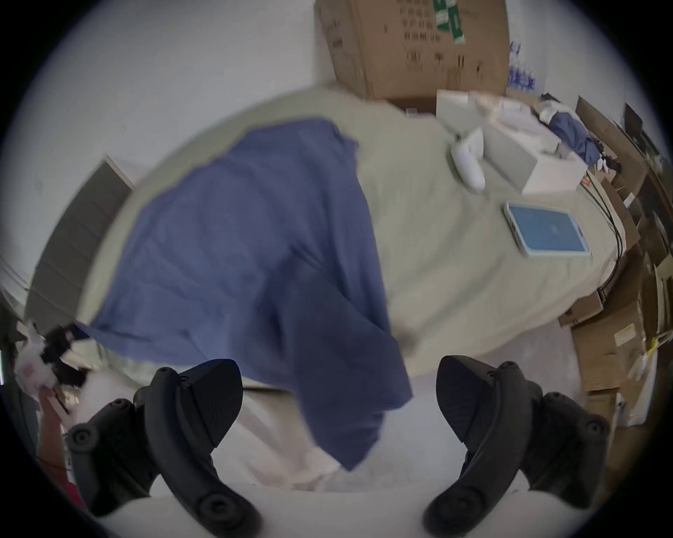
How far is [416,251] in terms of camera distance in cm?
16.9

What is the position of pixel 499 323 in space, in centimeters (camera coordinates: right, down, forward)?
(13.3, 4.4, 12.3)

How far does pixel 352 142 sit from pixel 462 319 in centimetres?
29.3

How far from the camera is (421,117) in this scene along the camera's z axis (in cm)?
31.5

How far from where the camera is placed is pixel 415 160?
0.782 feet

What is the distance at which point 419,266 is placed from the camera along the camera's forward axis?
16.1 cm

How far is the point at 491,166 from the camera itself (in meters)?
0.209

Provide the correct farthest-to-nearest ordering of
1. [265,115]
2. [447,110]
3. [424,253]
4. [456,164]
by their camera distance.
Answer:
1. [265,115]
2. [447,110]
3. [456,164]
4. [424,253]

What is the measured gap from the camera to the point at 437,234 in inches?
6.81

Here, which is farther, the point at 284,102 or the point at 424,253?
the point at 284,102

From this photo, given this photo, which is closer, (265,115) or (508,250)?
(508,250)

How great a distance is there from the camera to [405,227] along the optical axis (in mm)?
185

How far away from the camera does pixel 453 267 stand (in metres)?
0.153

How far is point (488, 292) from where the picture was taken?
136 mm

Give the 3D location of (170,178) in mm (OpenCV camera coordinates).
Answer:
(-585, -323, 494)

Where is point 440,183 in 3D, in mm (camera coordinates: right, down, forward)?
(127, -105, 208)

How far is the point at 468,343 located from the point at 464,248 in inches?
3.41

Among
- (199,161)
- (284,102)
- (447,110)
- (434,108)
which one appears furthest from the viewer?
(284,102)

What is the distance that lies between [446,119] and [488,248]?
33.1 centimetres

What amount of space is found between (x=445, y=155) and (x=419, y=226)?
159 mm

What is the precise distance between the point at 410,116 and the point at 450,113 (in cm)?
8.8

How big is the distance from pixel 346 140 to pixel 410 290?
26.3 cm

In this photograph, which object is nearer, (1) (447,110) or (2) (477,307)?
(2) (477,307)
